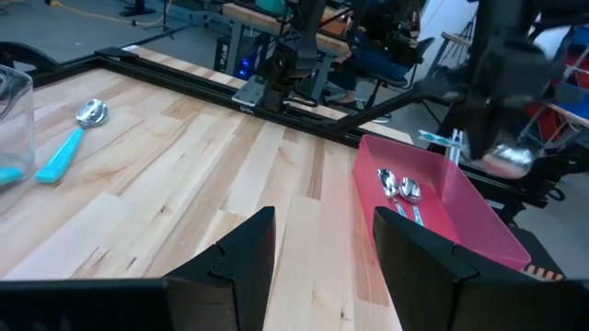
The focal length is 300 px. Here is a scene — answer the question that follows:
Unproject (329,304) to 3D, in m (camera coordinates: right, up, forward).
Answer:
(0.033, -0.142, 0.309)

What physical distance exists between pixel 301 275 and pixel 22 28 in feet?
11.698

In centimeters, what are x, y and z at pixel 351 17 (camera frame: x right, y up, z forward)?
(34.7, 98.4, 192.4)

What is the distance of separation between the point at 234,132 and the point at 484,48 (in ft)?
1.302

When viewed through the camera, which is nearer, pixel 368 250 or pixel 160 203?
pixel 160 203

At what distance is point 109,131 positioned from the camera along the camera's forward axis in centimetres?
44.3

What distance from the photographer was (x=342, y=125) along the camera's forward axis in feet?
2.073

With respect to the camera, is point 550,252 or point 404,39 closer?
point 404,39

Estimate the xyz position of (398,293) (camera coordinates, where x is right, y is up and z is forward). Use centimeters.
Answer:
(2.9, -3.6, 8.6)

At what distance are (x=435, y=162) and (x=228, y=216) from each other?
0.411m

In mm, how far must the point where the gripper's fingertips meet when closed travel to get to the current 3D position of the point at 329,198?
360

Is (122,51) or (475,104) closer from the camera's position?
(475,104)

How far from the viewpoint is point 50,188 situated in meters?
0.328

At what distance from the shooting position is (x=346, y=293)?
327 mm

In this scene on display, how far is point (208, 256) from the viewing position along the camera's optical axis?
68mm

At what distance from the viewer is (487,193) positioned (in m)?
0.654

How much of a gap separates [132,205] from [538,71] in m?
0.470

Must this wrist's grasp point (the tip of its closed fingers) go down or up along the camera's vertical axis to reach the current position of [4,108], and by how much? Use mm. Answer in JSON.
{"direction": "up", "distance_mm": 75}

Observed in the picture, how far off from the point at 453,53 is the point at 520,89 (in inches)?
184.22

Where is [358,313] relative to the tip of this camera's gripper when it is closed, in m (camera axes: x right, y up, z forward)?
(0.054, -0.134, 0.201)

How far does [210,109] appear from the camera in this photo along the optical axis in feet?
1.935

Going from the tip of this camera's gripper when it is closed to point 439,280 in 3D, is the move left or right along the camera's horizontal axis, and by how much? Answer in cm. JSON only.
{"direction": "right", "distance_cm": 2.1}

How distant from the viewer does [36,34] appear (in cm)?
256.5

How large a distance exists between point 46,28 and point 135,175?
133.51 inches

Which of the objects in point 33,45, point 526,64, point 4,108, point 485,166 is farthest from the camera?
point 33,45

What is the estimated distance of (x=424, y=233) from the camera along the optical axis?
0.082m

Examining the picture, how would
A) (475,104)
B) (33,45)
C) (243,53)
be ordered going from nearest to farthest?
1. (475,104)
2. (243,53)
3. (33,45)
